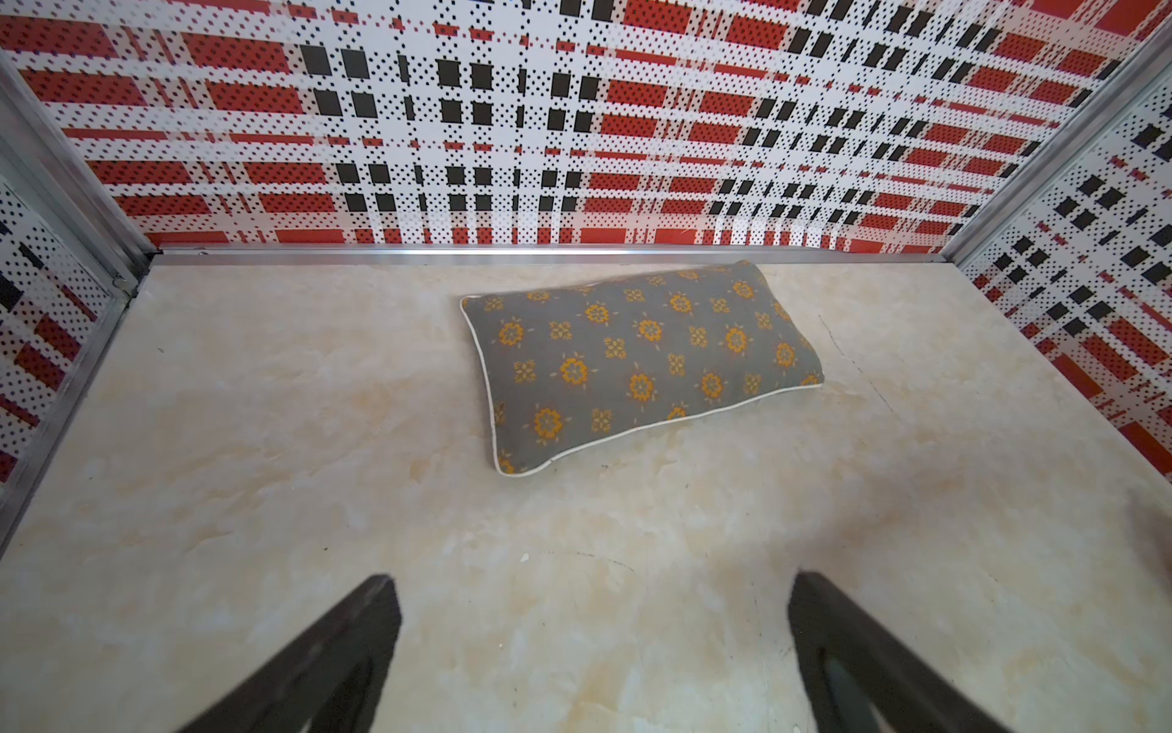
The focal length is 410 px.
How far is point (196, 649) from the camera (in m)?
0.252
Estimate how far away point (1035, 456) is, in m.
0.489
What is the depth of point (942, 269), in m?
0.697
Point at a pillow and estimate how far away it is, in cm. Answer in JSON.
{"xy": [612, 357], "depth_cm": 37.0}
